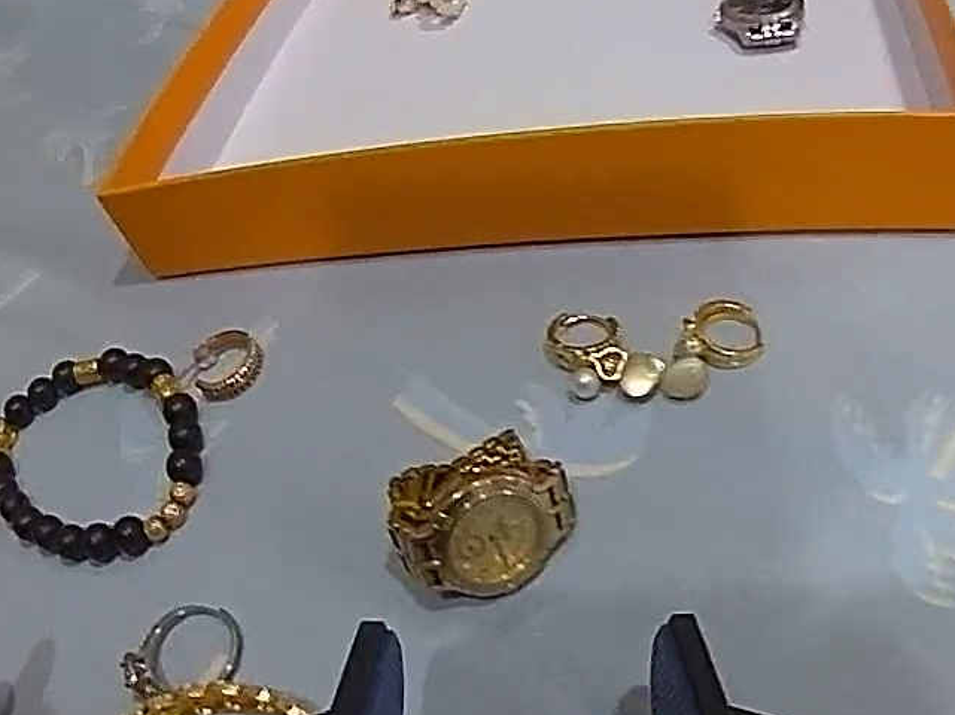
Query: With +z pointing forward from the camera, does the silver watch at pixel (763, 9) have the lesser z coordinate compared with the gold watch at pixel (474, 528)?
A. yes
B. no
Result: B
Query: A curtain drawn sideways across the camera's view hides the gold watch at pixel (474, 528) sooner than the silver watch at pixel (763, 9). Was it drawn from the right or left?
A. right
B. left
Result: B
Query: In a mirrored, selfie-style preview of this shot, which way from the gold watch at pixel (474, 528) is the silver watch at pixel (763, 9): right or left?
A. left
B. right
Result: A
